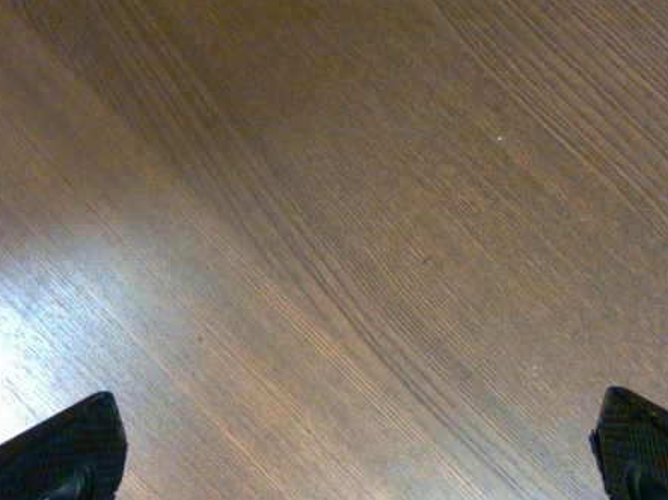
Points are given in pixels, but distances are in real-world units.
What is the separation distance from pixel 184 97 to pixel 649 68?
0.267 meters

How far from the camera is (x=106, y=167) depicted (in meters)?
0.322

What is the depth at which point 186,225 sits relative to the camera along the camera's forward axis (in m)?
0.314

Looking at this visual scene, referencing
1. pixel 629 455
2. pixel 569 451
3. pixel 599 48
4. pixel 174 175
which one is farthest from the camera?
pixel 174 175

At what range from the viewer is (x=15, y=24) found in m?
0.327

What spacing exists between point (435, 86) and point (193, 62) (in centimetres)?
14.8

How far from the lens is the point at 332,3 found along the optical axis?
0.283 metres

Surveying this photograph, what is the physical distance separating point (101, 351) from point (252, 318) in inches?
4.30

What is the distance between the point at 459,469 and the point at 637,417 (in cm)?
23.7

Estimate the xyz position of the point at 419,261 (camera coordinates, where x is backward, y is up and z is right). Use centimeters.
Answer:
(-28.5, -0.7, 5.1)

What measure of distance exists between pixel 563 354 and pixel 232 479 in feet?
0.727

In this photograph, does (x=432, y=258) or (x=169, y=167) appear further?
(x=169, y=167)

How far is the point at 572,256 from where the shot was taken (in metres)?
0.266

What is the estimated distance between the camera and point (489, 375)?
282 mm

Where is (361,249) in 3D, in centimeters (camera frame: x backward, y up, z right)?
(-29.1, 0.1, 1.7)

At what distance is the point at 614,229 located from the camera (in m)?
0.260

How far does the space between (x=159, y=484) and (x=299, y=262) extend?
0.592ft

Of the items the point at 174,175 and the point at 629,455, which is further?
the point at 174,175

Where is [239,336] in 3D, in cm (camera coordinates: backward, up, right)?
(-31.3, -5.4, -5.9)

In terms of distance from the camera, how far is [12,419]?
354 mm

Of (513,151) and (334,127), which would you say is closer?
(513,151)

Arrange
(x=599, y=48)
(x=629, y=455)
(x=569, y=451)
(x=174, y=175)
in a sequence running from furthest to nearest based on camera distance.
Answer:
(x=174, y=175)
(x=569, y=451)
(x=599, y=48)
(x=629, y=455)

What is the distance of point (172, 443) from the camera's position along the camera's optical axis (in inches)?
12.99
